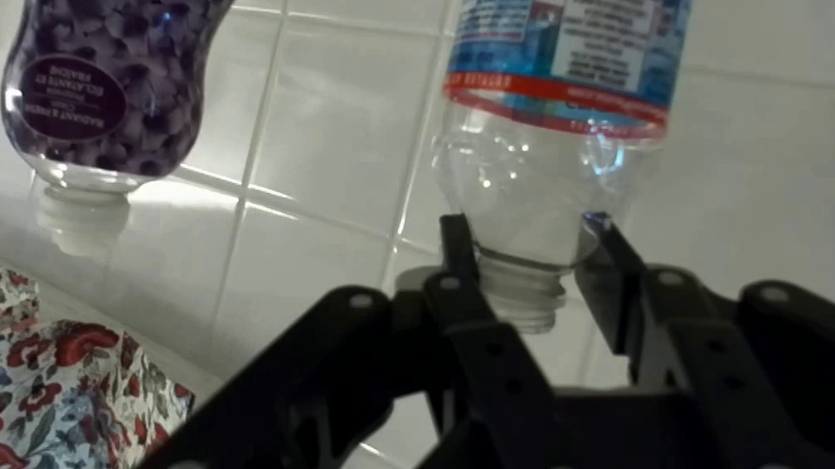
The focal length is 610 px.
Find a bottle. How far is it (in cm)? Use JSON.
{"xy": [565, 57], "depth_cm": 13.4}
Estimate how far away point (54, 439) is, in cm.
36.3
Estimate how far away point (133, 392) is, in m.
0.34
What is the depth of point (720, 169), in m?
0.25
